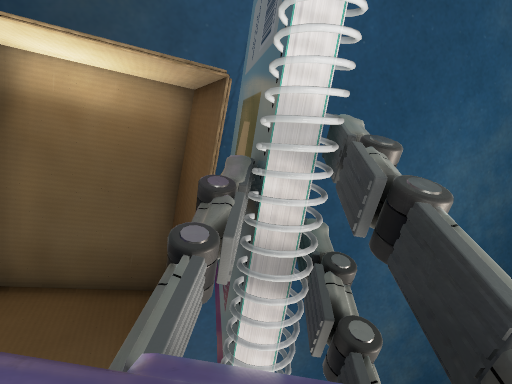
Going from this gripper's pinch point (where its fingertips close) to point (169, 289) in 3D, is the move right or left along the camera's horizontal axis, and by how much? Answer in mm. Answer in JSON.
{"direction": "left", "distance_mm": 32}

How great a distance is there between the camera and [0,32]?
0.347 meters

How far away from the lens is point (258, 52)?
209 millimetres

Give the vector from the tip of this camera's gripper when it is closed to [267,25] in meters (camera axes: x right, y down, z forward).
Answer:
(-0.005, -0.096, 0.038)

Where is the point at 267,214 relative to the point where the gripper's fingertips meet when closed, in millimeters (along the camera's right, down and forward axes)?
(-7, 5, -8)

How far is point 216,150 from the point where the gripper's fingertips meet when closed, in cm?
21.7

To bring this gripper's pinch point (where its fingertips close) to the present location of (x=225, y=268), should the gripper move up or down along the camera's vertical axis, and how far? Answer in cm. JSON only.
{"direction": "down", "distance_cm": 2.0}

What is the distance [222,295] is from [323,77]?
6.20 inches

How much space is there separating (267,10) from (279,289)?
153mm

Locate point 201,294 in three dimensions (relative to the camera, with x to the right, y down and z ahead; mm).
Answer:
(-15, 28, 94)

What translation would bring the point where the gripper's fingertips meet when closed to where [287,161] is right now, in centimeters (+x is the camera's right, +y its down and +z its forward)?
(0.1, -1.7, -1.2)

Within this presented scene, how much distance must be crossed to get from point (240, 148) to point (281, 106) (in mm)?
111

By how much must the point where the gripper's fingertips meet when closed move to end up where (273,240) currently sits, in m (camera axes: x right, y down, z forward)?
(-0.004, 0.016, -0.006)

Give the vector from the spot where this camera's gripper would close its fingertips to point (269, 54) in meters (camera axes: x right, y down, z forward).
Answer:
(-0.005, -0.071, 0.017)

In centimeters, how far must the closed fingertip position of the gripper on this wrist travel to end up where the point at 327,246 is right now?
2.9

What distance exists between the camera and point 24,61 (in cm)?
47.6

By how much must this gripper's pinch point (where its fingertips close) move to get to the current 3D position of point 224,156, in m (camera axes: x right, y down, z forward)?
(-0.068, -0.068, 0.453)

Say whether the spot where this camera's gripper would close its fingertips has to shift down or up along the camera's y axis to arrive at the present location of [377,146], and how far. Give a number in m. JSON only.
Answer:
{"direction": "up", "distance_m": 0.020}

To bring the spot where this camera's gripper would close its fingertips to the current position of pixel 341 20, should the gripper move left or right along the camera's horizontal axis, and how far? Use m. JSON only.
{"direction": "right", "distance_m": 0.020}

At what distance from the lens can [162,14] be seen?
519 mm
